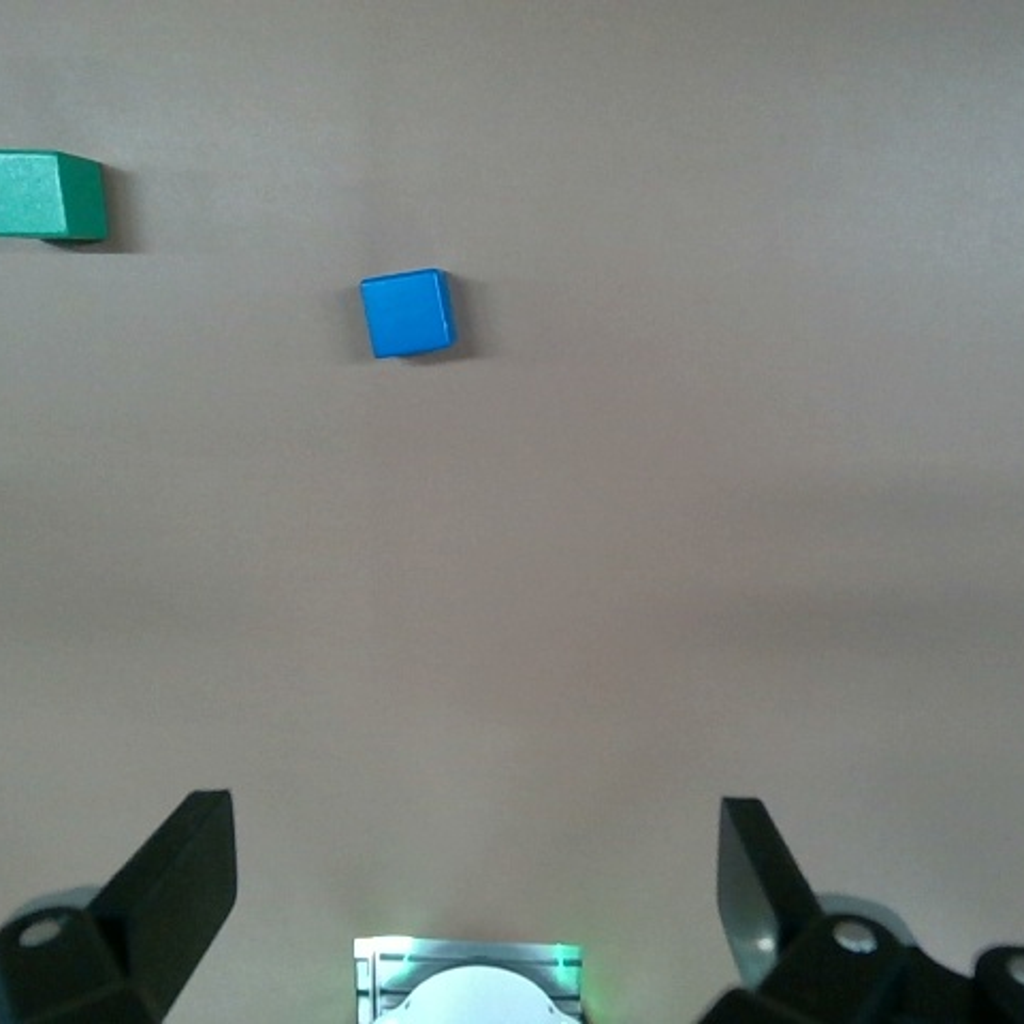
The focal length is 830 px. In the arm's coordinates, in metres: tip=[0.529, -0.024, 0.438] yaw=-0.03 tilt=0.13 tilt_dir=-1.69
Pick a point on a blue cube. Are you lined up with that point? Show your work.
Blue cube: at (408, 314)
Where the gripper would land: (526, 450)
Gap right in the picture ≈ -0.072 m
Gap up in the picture ≈ 0.095 m
Picture right, in the arm's axes = (cos(yaw), sin(yaw)) = (cos(-0.03), sin(-0.03)) = (1.000, -0.030)
Picture up, in the arm's axes = (-sin(yaw), cos(yaw)) = (0.030, 1.000)
Move = gap right × picture right + gap up × picture up = -0.072 × (1.000, -0.030) + 0.095 × (0.030, 1.000) = (-0.069, 0.097) m
Goal = tip + move = (0.529, -0.024) + (-0.069, 0.097) = (0.460, 0.073) m
Length of the move = √((-0.069)² + 0.097²) = 0.119 m
Lined up (within 0.02 m)? 0.119 ≥ 0.02, so no
